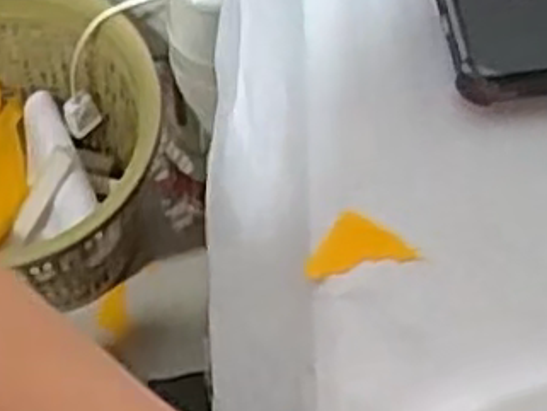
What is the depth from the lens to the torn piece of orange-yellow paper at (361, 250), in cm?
34.4
